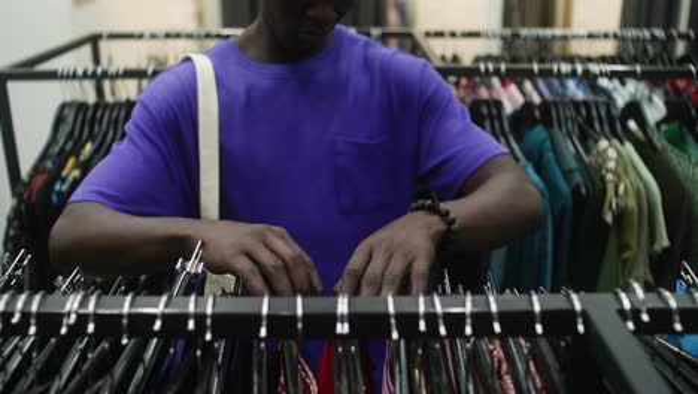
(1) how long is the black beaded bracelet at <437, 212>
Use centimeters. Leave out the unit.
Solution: 8
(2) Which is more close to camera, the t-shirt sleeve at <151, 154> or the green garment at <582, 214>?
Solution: t-shirt sleeve
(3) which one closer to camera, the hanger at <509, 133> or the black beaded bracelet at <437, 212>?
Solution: black beaded bracelet
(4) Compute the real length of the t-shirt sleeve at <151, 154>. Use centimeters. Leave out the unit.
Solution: 30
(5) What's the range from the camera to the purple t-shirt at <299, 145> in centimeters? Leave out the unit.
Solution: 194
